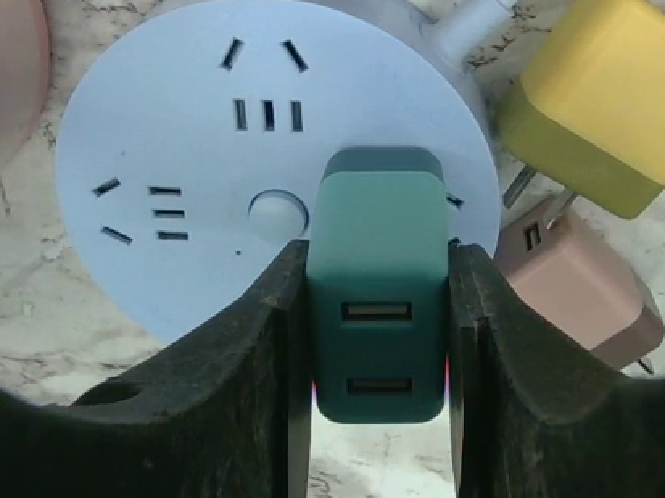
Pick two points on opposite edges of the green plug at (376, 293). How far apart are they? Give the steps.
True size ≈ 5.6 cm
Endpoints: (375, 421), (378, 149)
Apparent size = √((378 − 375)² + (421 − 149)²) = 272 px
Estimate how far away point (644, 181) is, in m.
0.163
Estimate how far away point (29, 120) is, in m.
0.179
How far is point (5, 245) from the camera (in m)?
0.211
